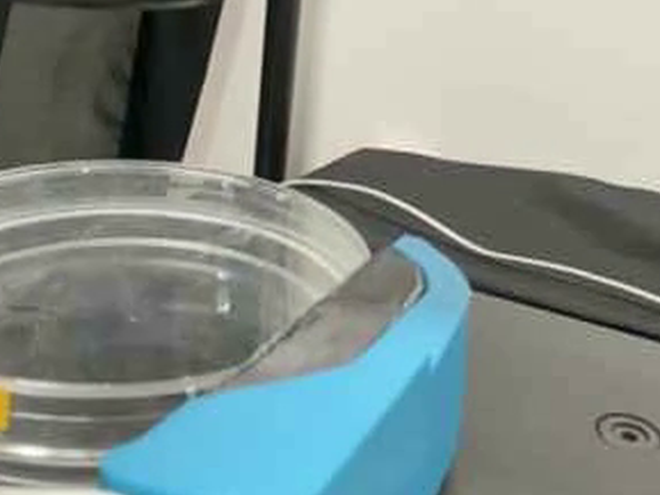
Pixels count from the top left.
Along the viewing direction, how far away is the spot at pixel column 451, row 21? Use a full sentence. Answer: Looking through the camera, the spot at pixel column 451, row 21 is about 82.9 centimeters away.
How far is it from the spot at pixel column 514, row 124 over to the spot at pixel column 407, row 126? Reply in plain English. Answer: Straight-line distance, the spot at pixel column 514, row 124 to the spot at pixel column 407, row 126: 9.6 centimeters.
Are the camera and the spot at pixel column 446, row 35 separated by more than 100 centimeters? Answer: nope
